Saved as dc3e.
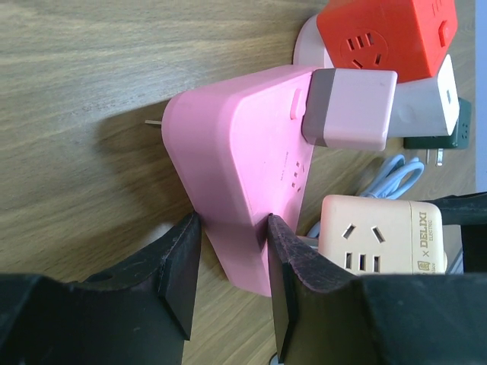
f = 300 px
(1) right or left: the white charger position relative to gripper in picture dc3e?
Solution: Right.
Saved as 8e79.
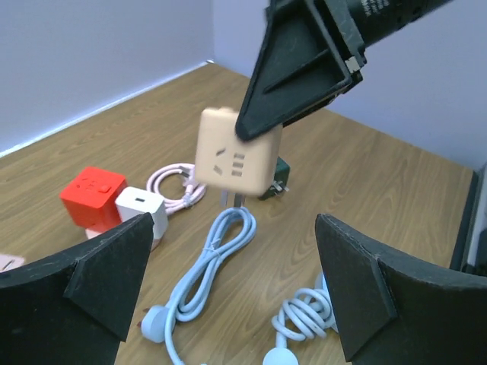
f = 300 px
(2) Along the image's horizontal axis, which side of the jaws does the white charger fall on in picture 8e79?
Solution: Left.
